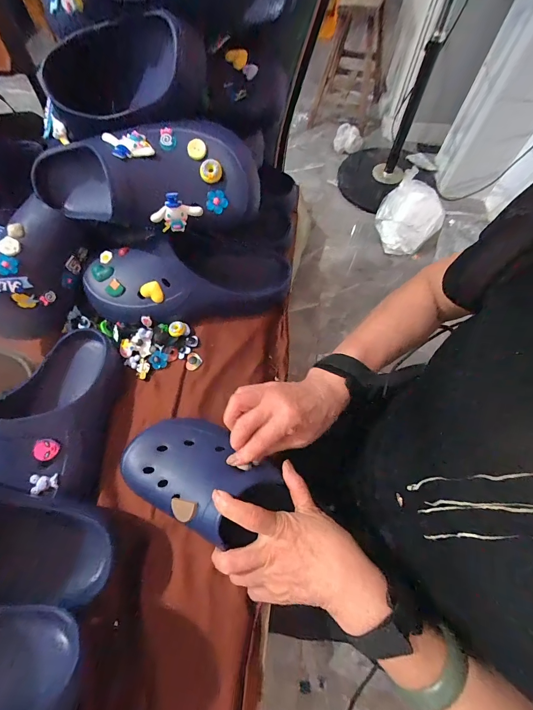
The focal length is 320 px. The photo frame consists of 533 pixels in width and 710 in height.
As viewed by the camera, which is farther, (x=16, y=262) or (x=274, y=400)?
(x=16, y=262)

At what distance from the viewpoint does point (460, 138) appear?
142.2 centimetres

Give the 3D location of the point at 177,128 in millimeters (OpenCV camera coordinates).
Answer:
(-102, -255, 370)

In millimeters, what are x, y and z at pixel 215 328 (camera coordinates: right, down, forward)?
(-79, -39, 489)

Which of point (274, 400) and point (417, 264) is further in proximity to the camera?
point (417, 264)

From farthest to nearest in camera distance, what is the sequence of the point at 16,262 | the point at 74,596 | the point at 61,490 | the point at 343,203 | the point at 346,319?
the point at 343,203, the point at 346,319, the point at 16,262, the point at 61,490, the point at 74,596

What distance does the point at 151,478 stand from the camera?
13.16 inches

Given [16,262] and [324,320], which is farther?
[324,320]

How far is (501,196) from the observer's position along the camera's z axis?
1376 millimetres

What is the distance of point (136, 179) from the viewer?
36.7 centimetres

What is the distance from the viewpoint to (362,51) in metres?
1.524

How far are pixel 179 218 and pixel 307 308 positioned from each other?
88.3 centimetres

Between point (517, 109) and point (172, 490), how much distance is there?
1686mm

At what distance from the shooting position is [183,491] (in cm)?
32.9

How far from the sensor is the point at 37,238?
1.365 ft

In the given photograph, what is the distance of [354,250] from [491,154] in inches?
25.83

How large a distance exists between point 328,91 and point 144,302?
174.2cm

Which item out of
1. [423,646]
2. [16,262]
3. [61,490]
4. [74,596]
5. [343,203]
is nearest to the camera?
[423,646]

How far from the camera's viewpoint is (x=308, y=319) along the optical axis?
49.46 inches

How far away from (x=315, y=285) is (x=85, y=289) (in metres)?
1.017

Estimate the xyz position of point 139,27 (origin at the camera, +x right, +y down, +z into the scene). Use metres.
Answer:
(-0.138, -0.350, 0.352)

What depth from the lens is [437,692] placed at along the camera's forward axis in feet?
0.806

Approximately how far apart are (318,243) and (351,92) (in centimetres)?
91.4
